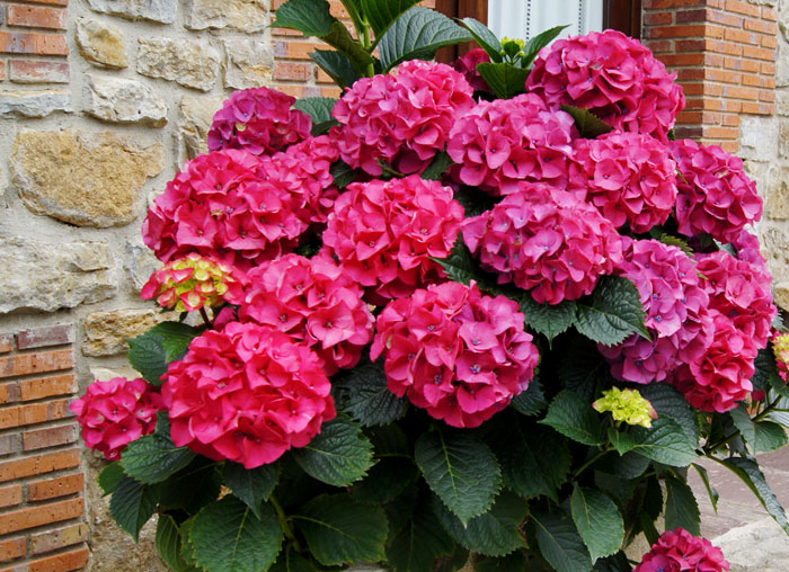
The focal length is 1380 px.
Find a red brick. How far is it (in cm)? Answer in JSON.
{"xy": [37, 72], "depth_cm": 240.7}
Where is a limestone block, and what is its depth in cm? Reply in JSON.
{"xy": [87, 172], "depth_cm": 250.4}
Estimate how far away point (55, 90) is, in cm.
244.1
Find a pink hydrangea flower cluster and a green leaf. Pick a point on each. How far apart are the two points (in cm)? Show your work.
Pink hydrangea flower cluster: pixel (247, 394), depth ≈ 138.7 cm
Green leaf: pixel (459, 471), depth ≈ 149.1 cm
Difference in the image plane ≈ 23.5 cm
Depth difference = 149.1 - 138.7 = 10.4 cm
Distance = √(difference in the image plane² + depth difference²) = √(23.5² + 10.4²) = 25.7 cm
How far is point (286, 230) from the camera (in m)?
1.67
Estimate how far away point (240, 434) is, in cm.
139.9
